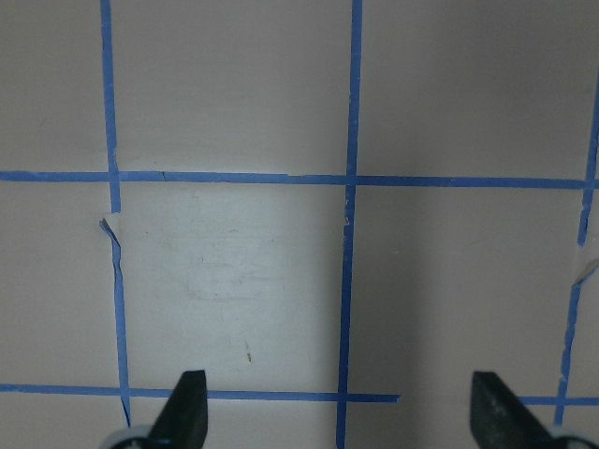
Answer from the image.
Question: what is distance of pixel column 548, row 380 to the camera
A. 32 centimetres
B. 48 centimetres
Answer: B

Question: please estimate depth for pixel column 223, row 187
A. 44 centimetres
B. 83 centimetres
Answer: A

Question: Estimate the true distance between pixel column 190, row 141 and pixel column 165, row 118.
A. 2 centimetres
B. 13 centimetres
C. 6 centimetres
D. 3 centimetres
Answer: D

Question: Work out how far pixel column 484, row 262 is from pixel column 548, row 380.
A. 16 centimetres
B. 24 centimetres
Answer: A

Question: Let me know the depth of pixel column 190, row 141.
A. 80 centimetres
B. 44 centimetres
Answer: B

Question: Give me the range from the camera to pixel column 319, row 332.
A. 47 centimetres
B. 83 centimetres
C. 27 centimetres
Answer: A

Question: Give the 3D distance separating pixel column 223, row 187 and pixel column 319, row 332.
A. 19 centimetres
B. 3 centimetres
C. 10 centimetres
D. 6 centimetres
Answer: A

